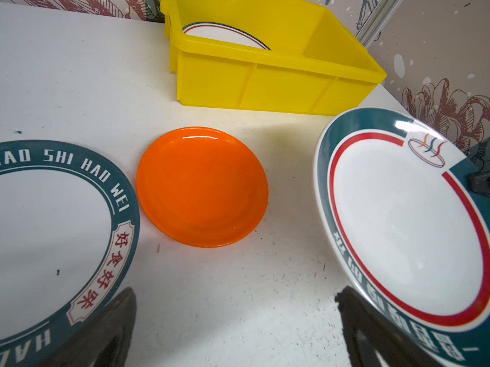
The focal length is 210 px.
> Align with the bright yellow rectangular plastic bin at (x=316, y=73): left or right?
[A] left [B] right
B
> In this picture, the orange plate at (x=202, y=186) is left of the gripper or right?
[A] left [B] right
A
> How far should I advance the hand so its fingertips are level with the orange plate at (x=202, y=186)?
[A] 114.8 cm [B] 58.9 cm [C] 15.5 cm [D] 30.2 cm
C
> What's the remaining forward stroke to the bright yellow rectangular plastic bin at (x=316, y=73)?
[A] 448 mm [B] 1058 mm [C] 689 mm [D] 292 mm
D
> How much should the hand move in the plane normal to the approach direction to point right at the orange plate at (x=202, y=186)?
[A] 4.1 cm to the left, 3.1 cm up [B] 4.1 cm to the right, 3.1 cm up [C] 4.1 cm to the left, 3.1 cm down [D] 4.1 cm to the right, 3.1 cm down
C
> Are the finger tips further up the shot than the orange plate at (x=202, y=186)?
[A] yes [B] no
B
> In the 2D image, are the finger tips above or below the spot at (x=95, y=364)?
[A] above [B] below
A
